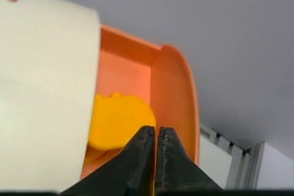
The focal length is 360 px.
Operator: Robot, how far forward along the approach axis is the drawer at (x=175, y=91) from your fingertips?
A) 6 centimetres B) 10 centimetres
Robot: B
Operator: How far left/right must the TCP travel to sit in line with the drawer at (x=175, y=91) (cm)? Roughly is fine.
Robot: 1 centimetre to the right.
